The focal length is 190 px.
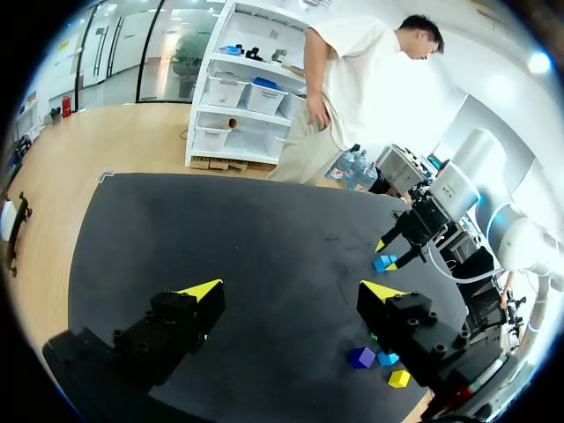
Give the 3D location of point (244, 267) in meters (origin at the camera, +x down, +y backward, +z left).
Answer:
(0.085, -0.287, 0.075)

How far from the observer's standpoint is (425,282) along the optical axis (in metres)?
0.462

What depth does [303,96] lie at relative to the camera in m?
1.373

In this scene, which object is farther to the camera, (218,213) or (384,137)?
(384,137)

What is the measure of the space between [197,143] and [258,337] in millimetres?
1476

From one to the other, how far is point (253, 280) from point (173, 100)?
121.48 inches

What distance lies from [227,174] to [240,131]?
538 millimetres

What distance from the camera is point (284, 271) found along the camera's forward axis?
1.026 feet

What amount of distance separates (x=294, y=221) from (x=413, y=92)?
281.7cm

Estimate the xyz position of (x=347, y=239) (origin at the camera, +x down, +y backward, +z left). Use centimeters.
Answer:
(5.9, -44.1, -14.1)

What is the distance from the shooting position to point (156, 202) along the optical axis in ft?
0.918

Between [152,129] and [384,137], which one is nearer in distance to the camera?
[152,129]

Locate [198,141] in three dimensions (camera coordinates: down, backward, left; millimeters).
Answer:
(-590, -1269, 732)

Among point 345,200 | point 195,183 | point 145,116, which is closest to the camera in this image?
point 195,183

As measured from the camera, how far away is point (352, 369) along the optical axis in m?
0.222

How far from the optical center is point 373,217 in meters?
0.570

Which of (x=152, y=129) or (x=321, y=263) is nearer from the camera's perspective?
(x=321, y=263)

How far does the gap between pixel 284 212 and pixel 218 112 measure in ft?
3.787

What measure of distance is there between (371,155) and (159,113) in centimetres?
315.1

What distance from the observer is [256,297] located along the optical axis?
26.3 cm

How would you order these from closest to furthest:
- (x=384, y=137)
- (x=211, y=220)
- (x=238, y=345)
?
1. (x=238, y=345)
2. (x=211, y=220)
3. (x=384, y=137)

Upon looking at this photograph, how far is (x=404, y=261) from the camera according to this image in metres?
0.358

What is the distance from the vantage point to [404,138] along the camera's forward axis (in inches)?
93.71
